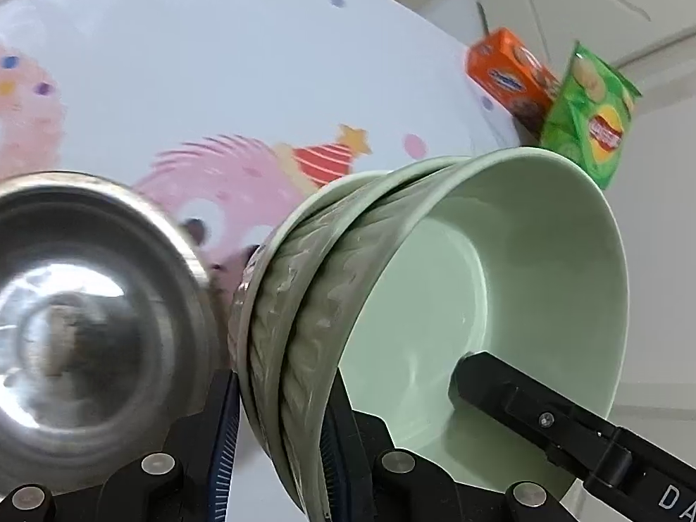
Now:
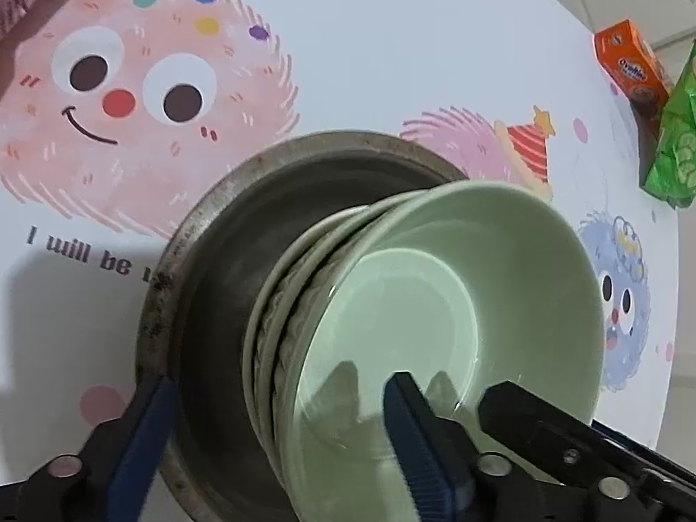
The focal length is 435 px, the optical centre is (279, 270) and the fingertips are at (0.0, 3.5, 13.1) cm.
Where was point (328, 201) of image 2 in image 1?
[50, 227]
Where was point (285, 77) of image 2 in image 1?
[57, 125]
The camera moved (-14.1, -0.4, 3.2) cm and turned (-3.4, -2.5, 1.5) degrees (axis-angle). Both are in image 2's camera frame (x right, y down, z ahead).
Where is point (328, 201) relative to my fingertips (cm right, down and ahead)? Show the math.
In image 1: (50, 227)
Lens distortion: too large to triangulate
Depth ≈ 18.1 cm
Right of the camera = (x - centre x) * depth / focal length = (328 - 279) * 18.1 / 435 = 2.0 cm
Down from the camera = (y - centre y) * depth / focal length = (201 - 270) * 18.1 / 435 = -2.9 cm
From the fingertips = (right, down, depth) - fingertips = (2.0, -2.9, 18.1) - (0.0, 3.5, 13.1) = (2.0, -6.4, 5.0) cm
Between the fingers? no
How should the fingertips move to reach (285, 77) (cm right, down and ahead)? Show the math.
In image 1: (57, 125)
Lens distortion: too large to triangulate
Depth ≈ 21.5 cm
Right of the camera ≈ 0.3 cm
Down from the camera ≈ -10.2 cm
From the fingertips = (right, down, depth) - fingertips = (0.3, -10.2, 21.5) - (0.0, 3.5, 13.1) = (0.3, -13.7, 8.4) cm
Between the fingers? no
